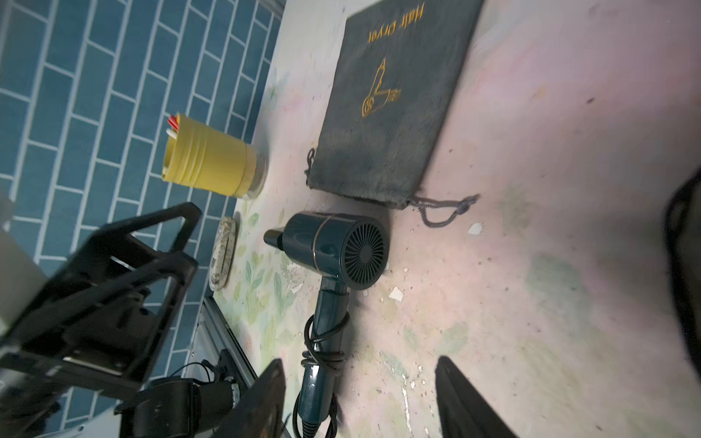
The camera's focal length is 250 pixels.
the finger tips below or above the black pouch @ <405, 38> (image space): below
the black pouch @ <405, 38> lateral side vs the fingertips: right
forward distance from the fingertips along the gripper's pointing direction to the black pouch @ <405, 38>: 288mm
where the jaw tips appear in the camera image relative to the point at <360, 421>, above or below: above
